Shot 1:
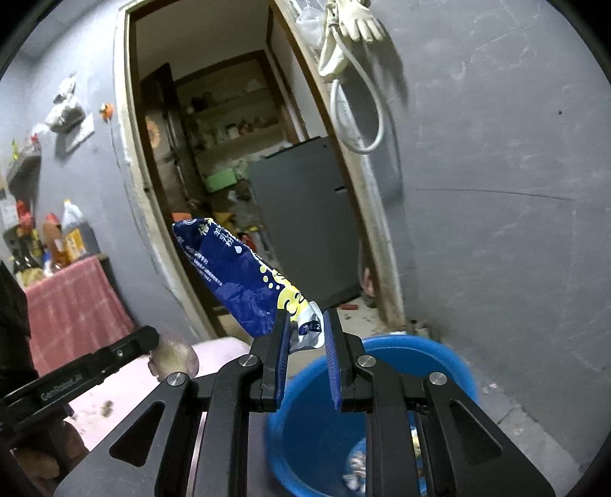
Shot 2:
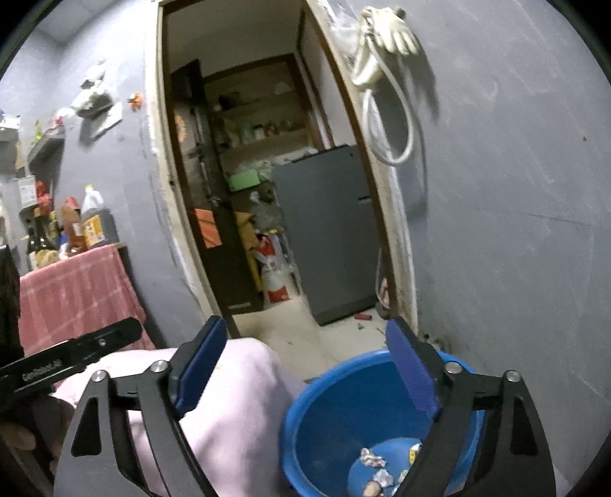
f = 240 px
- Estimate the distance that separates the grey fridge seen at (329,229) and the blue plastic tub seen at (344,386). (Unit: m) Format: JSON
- {"result_m": 0.846}
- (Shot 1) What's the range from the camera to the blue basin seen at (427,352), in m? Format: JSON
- {"result_m": 0.279}
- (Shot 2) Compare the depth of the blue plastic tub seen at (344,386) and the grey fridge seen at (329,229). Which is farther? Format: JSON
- {"result": "grey fridge"}
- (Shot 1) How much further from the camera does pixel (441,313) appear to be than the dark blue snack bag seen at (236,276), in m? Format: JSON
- {"result_m": 0.581}
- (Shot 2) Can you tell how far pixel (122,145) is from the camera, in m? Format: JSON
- {"result_m": 0.599}
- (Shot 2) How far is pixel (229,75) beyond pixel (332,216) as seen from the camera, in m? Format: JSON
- {"result_m": 0.515}
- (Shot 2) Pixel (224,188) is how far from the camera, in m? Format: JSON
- {"result_m": 1.523}
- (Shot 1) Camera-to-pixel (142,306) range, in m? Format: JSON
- {"result_m": 0.696}
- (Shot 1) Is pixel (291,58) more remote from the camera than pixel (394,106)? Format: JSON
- {"result": true}
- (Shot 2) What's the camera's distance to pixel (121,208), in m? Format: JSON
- {"result_m": 0.647}
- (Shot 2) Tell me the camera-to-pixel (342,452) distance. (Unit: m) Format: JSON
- {"result_m": 0.331}
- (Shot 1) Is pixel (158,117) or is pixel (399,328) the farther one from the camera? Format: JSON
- {"result": "pixel (158,117)"}
